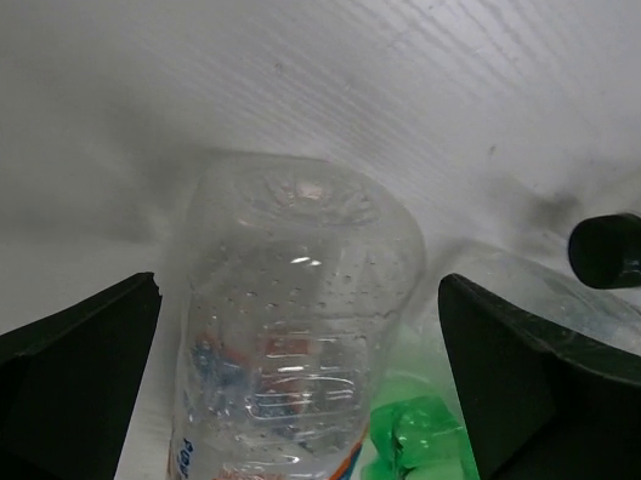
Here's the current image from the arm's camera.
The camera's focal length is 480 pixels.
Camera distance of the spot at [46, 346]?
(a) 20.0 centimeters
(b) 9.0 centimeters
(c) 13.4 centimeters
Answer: b
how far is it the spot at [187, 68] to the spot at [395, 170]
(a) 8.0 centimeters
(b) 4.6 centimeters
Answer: a
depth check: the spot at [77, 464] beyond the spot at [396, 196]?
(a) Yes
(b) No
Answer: b
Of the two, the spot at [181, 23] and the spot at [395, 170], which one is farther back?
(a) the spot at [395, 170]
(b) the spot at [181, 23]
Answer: a
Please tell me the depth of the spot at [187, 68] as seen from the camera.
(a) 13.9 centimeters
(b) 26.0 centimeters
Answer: a
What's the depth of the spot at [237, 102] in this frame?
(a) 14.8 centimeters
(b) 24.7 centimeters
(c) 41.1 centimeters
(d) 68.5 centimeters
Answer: a
